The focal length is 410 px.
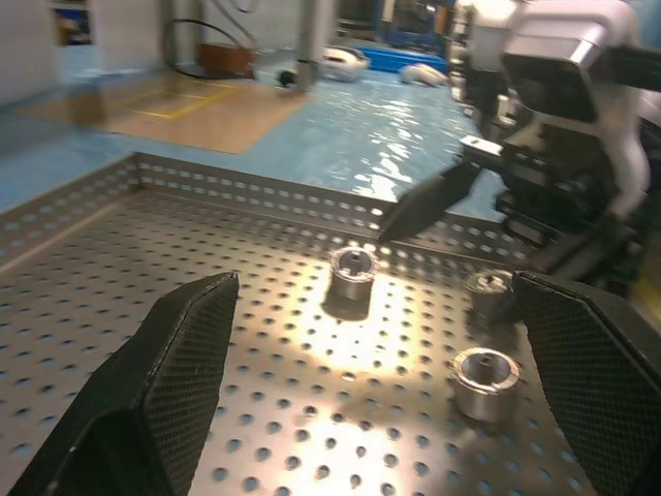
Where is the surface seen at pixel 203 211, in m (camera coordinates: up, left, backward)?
(0.037, 0.121, -0.381)

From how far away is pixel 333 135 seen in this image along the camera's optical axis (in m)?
0.631

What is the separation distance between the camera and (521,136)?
0.218 m

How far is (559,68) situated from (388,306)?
7.01 inches

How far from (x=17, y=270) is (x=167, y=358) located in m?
0.284

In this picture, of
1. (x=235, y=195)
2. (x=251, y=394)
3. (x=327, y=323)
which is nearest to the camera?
(x=251, y=394)

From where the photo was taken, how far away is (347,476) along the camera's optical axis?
0.183m

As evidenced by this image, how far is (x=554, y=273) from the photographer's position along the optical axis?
192mm

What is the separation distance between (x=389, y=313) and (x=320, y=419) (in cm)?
9.9

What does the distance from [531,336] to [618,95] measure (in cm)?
14.3

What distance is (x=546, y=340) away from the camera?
8.7 cm

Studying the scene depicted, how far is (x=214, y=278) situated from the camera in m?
0.094

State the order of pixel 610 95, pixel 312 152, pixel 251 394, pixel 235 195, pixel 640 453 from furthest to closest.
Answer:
pixel 312 152
pixel 235 195
pixel 251 394
pixel 610 95
pixel 640 453

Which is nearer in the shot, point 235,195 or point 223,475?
point 223,475

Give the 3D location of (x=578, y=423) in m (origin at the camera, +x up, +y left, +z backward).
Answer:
(-0.033, -0.047, -0.076)

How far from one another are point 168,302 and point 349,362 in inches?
7.05

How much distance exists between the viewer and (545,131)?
210 millimetres

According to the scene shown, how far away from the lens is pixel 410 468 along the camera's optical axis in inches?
7.41

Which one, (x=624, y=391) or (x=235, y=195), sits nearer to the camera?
(x=624, y=391)

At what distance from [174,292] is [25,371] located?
0.191m

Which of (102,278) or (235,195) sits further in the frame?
(235,195)

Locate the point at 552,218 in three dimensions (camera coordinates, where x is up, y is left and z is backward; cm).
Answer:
(1.7, -12.0, -22.0)

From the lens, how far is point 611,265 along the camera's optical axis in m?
0.204
